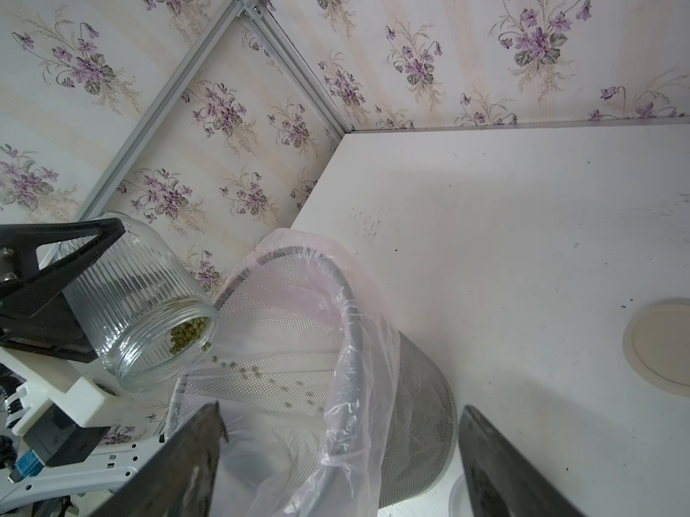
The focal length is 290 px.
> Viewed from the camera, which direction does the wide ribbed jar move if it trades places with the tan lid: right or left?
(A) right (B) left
A
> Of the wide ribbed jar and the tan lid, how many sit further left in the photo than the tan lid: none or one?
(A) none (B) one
B
